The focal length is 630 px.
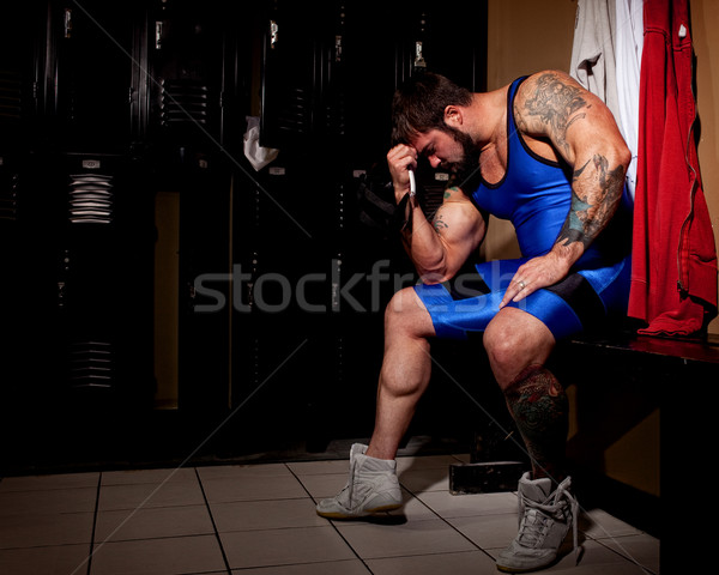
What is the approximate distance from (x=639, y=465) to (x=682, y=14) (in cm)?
132

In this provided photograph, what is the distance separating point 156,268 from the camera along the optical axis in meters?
3.39

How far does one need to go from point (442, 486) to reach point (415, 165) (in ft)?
3.64

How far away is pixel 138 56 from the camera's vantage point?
8.81ft

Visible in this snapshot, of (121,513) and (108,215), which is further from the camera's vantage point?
(108,215)

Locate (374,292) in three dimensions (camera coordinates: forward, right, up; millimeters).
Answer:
(2852, 68, -24)

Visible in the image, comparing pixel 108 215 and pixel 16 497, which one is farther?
pixel 108 215

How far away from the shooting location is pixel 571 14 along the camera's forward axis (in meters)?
2.45

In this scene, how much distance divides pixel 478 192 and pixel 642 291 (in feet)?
1.84

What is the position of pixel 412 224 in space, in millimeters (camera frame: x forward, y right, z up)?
(1913, 162, 192)

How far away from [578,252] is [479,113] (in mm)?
573

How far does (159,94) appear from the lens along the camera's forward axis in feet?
8.83

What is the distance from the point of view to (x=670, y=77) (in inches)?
68.7

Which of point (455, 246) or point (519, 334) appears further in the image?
point (455, 246)

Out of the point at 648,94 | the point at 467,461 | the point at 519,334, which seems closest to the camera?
the point at 519,334

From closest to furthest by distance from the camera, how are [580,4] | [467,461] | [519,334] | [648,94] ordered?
[519,334]
[648,94]
[580,4]
[467,461]

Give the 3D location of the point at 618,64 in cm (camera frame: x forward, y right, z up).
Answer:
(191, 79, 68)

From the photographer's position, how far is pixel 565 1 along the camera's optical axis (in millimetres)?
2482

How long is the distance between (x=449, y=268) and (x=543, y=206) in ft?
1.26

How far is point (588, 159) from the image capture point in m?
1.50

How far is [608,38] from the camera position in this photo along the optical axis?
1979mm

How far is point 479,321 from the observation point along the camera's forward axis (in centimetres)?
172

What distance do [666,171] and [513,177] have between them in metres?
0.40
